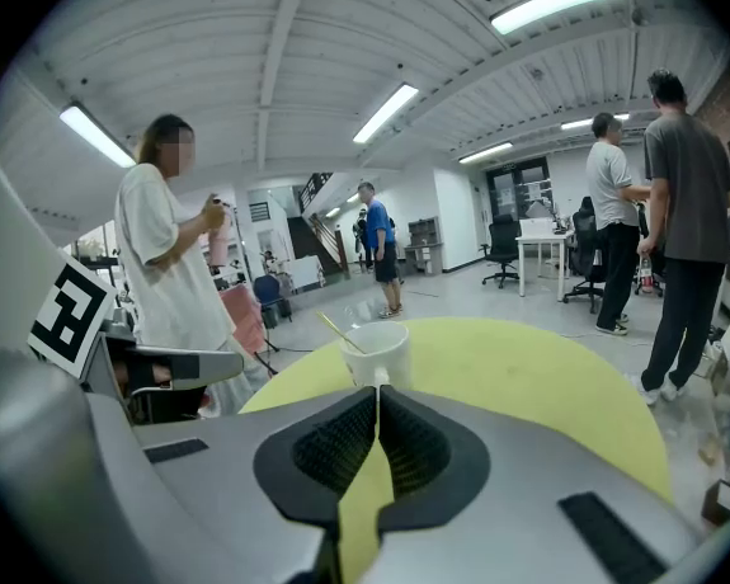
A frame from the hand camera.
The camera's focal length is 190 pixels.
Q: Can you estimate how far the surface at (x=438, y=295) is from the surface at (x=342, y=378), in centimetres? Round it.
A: 300 centimetres or so.
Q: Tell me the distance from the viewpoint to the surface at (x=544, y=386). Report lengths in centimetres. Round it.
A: The surface at (x=544, y=386) sits about 21 centimetres away.
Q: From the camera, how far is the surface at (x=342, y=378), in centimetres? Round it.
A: About 36 centimetres.
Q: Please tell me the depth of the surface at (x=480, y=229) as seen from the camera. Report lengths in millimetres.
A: Its depth is about 5017 millimetres.
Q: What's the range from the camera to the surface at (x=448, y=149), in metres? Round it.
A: Around 4.02 metres.
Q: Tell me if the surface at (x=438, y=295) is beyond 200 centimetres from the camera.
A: Yes.
